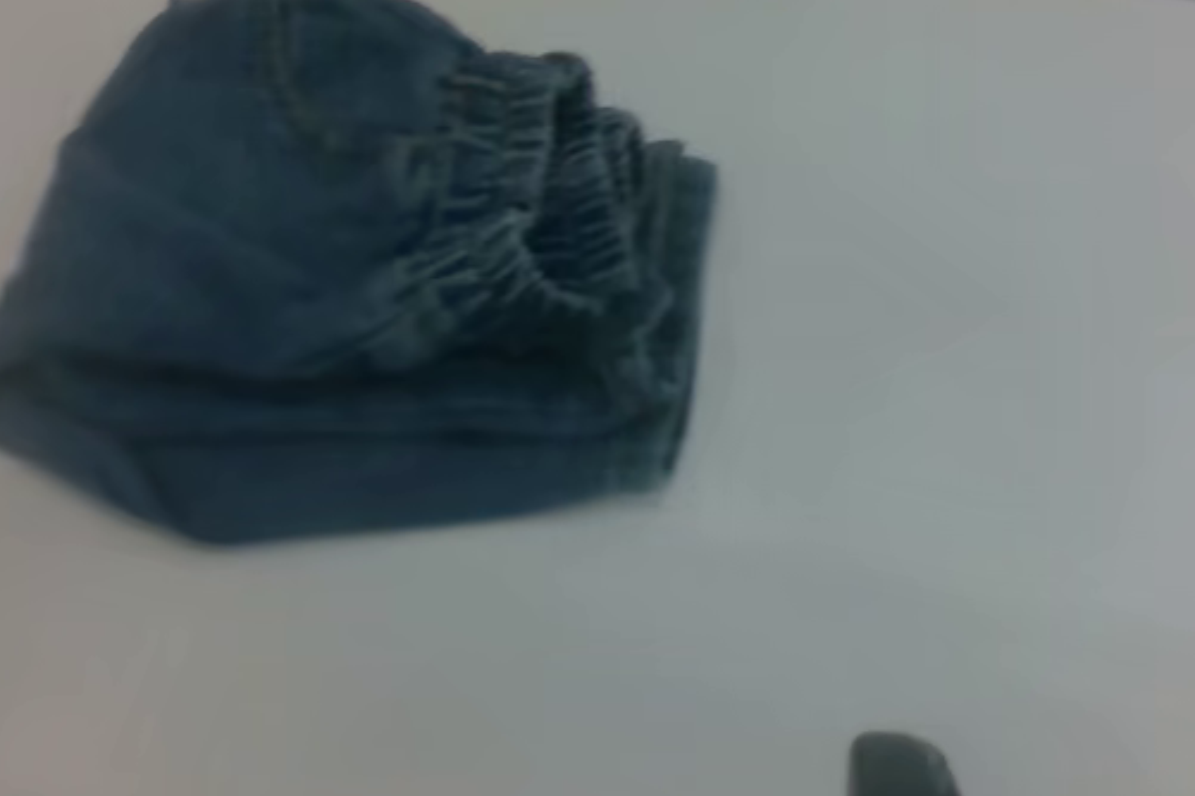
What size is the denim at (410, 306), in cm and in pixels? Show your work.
Actual span ≈ 26.3 cm
Edges: (53, 183), (689, 403)
Span in the image = sqrt((689 - 53)^2 + (403 - 183)^2) = 673 px
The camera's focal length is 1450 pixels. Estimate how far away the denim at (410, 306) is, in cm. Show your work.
Depth = focal length * actual span / span in the image = 1450 * 26.3 / 673 = 56.7 cm
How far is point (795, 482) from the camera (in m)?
0.552
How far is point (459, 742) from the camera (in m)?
0.489
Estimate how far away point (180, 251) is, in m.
0.544
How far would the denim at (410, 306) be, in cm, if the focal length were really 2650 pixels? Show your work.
Depth = focal length * actual span / span in the image = 2650 * 26.3 / 673 = 103.6 cm
